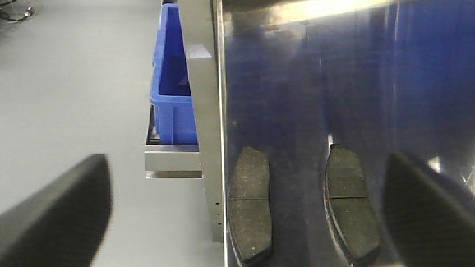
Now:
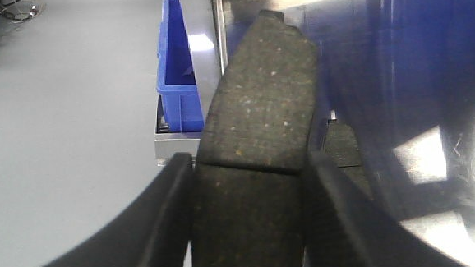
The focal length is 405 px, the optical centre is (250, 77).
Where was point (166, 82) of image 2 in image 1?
[160, 92]
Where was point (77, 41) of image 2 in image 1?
[72, 45]
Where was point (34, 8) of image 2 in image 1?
[30, 9]
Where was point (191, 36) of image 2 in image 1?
[188, 46]
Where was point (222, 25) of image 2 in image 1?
[221, 36]
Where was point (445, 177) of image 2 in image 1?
hidden
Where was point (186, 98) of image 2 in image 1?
[179, 110]
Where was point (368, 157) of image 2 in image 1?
[374, 187]
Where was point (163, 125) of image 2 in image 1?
[155, 136]
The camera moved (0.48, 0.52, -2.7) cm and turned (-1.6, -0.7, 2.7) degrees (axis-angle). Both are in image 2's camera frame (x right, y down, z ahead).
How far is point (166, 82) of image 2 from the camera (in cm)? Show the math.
Same point in image 1: (160, 92)
Lens distortion: small
With the camera's turn undone = (160, 92) rotated by (1.6, 0.7, -2.7) degrees = (166, 85)
Disparity in y = 85 - 82 = 3 px, too small to triangulate
Estimated depth: about 86.1 cm
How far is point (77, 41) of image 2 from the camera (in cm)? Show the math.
Same point in image 1: (72, 45)
Lens distortion: small
With the camera's turn undone = (72, 45) rotated by (1.6, 0.7, -2.7) degrees = (76, 42)
Disparity in x = 76 - 77 = -1 px, too small to triangulate
Estimated depth: about 174.1 cm
